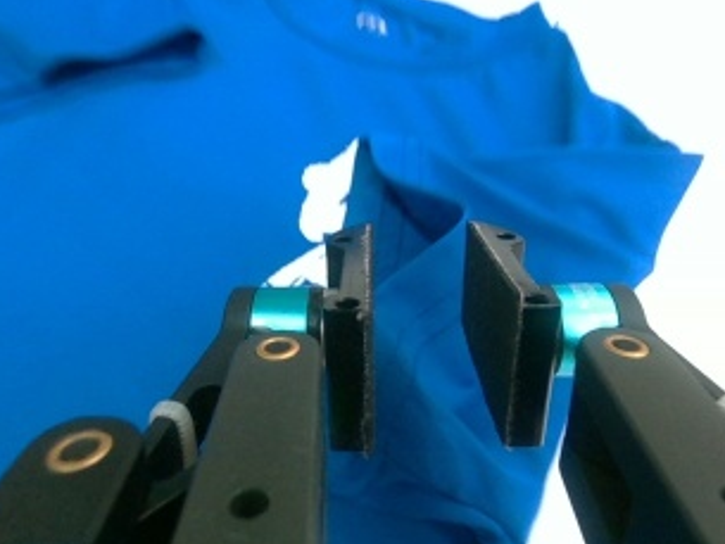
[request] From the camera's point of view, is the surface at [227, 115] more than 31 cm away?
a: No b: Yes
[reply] a
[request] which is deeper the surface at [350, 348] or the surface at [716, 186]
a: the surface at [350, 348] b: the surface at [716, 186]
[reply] b
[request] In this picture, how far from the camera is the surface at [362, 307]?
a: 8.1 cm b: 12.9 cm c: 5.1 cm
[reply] a
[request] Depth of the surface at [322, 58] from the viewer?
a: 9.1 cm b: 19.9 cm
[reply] b
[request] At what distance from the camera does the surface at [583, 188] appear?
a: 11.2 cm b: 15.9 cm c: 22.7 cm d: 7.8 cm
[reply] b
